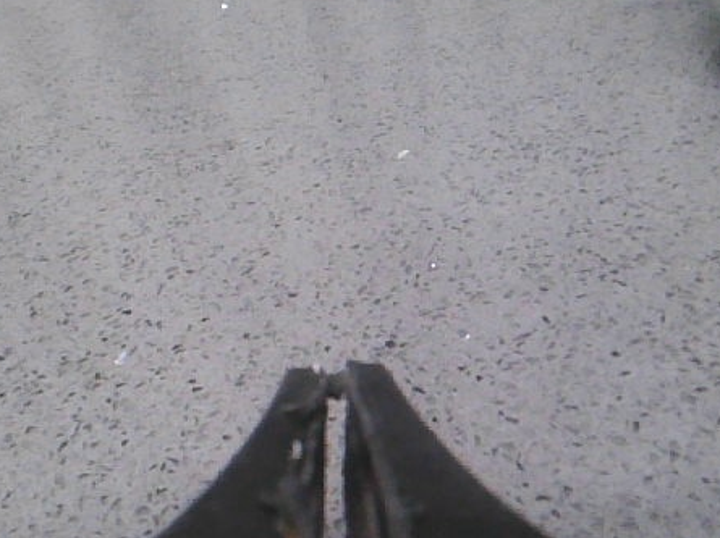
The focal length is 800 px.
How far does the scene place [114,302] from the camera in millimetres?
223

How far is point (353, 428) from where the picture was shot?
9.8 centimetres

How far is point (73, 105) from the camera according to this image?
13.47 inches

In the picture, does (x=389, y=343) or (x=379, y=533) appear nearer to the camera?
(x=379, y=533)

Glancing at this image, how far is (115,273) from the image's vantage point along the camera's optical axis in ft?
0.77

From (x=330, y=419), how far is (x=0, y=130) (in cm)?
27.9

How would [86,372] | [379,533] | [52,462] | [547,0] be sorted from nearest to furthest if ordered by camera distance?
[379,533], [52,462], [86,372], [547,0]

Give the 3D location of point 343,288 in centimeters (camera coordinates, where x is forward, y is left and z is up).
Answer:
(21.8, 0.4, -0.5)

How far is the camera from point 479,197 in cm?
24.6

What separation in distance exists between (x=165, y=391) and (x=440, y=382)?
6.6 cm

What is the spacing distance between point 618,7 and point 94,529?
31.2cm

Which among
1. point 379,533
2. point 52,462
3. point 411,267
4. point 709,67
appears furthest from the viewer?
point 709,67

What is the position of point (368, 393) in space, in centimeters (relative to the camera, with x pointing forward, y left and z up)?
(10.2, -0.1, -1.6)

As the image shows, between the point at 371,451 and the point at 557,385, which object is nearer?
the point at 371,451

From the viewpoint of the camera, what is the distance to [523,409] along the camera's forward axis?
6.97 inches

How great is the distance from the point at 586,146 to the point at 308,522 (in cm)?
21.4

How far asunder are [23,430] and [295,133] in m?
0.15

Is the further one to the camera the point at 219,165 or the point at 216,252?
the point at 219,165

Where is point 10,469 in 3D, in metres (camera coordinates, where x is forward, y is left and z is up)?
(0.178, 0.078, -0.045)

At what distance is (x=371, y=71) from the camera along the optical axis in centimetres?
33.4

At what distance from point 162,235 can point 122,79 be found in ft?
0.47

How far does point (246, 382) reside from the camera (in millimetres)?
193

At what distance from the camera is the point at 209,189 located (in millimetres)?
269
